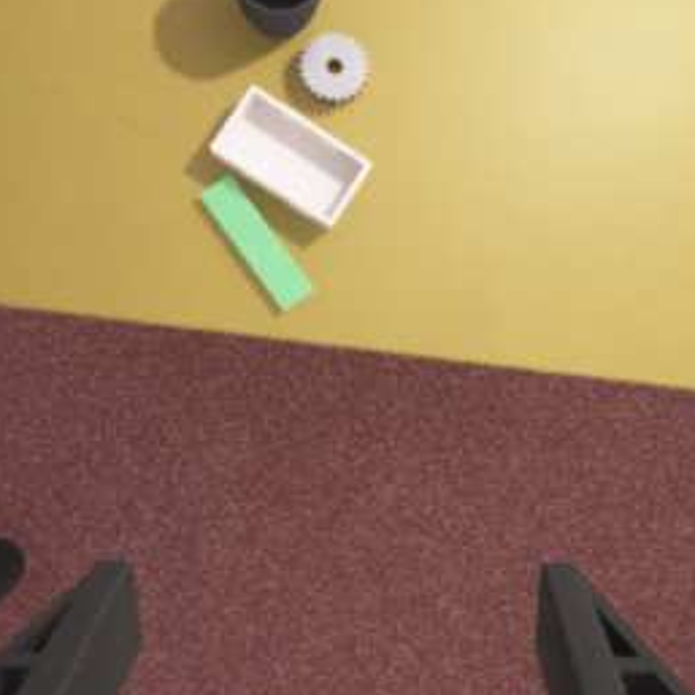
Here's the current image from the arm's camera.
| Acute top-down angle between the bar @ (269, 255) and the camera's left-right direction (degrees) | 54 |
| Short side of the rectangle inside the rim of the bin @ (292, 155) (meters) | 0.04 |
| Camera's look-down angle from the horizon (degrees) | 85 |
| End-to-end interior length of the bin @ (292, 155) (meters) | 0.09 |
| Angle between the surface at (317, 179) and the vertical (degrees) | 90 |
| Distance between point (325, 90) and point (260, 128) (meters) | 0.05 |
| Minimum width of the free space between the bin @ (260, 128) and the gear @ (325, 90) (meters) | 0.02 |
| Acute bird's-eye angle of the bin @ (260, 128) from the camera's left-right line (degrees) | 32 |
